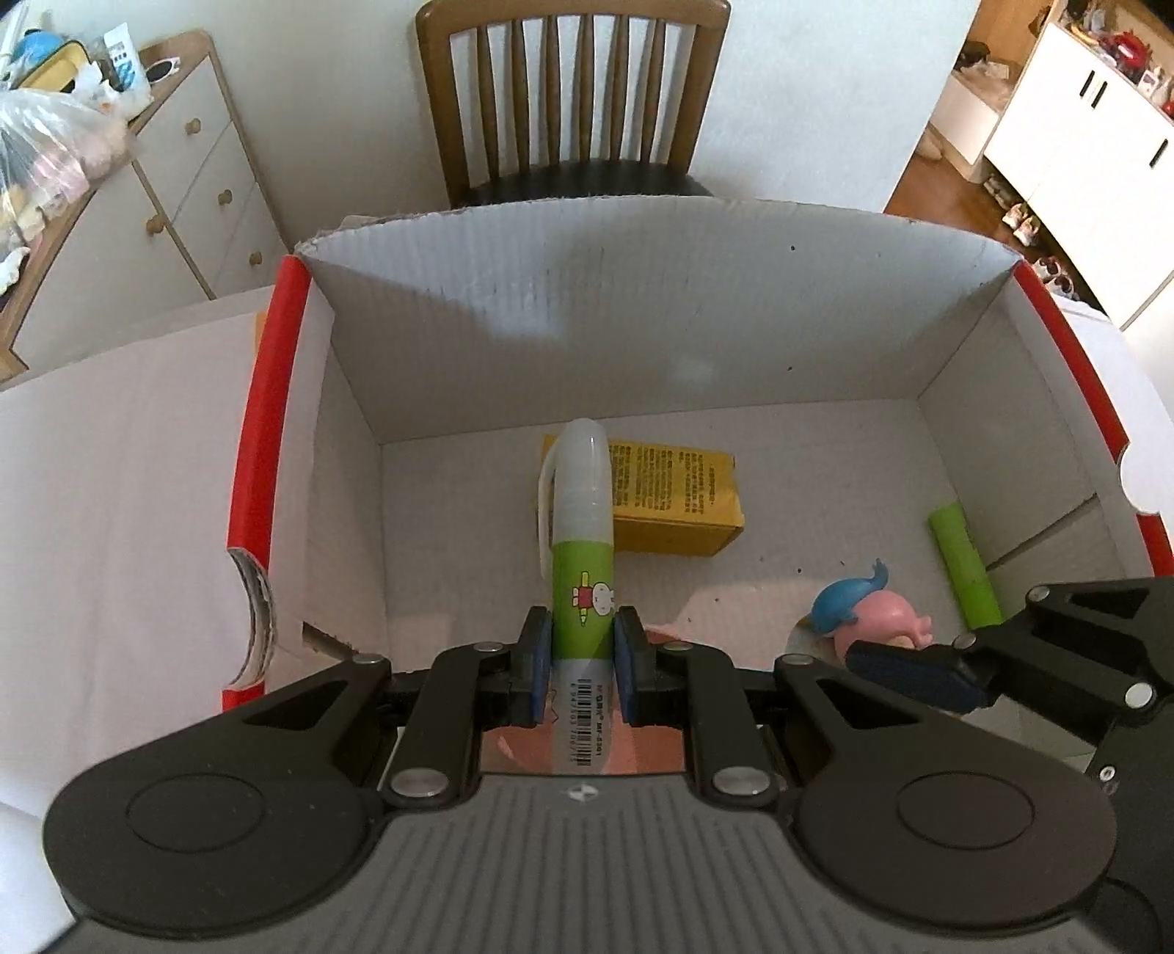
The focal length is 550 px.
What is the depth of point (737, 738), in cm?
6.8
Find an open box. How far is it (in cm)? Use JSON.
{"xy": [661, 330], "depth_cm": 19.2}
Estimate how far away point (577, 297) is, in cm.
17.3
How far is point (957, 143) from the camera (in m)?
1.67
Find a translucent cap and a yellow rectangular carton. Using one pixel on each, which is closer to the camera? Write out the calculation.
Translucent cap: at (583, 487), depth ≈ 16.4 cm
Yellow rectangular carton: at (676, 500), depth ≈ 18.6 cm
Depths: 16.4 < 18.6
Closer: translucent cap
